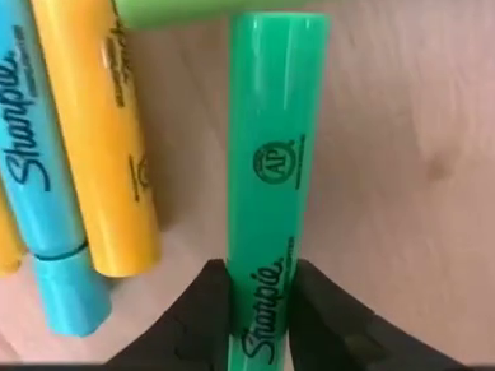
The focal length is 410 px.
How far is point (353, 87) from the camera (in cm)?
9.9
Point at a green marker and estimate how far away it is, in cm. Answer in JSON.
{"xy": [278, 38], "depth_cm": 6.9}
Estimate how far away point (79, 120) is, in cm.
8.8
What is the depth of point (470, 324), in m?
0.13
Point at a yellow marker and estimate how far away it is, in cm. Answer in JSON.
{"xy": [76, 21], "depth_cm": 8.0}
